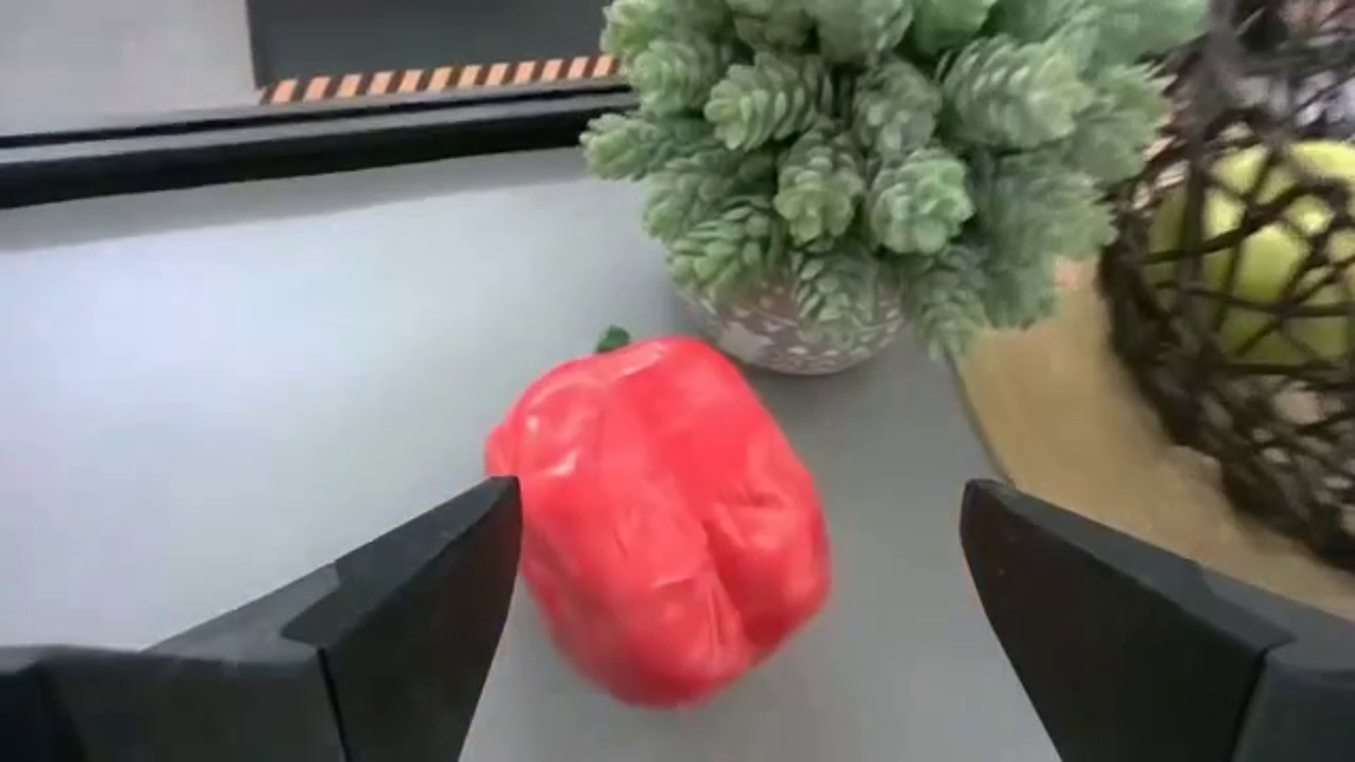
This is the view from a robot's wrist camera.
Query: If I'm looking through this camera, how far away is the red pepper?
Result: Close to 14.3 centimeters.
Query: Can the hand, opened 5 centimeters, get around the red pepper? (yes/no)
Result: no
